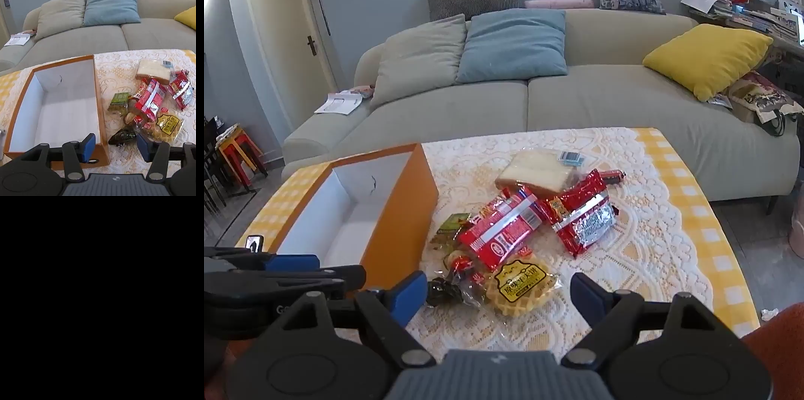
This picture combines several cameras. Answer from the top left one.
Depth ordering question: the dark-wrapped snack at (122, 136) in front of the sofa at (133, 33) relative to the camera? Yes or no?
yes
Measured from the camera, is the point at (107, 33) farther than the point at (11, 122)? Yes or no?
yes
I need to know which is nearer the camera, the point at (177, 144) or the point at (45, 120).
the point at (177, 144)
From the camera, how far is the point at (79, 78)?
~0.466 meters
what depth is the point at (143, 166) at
~0.268 meters
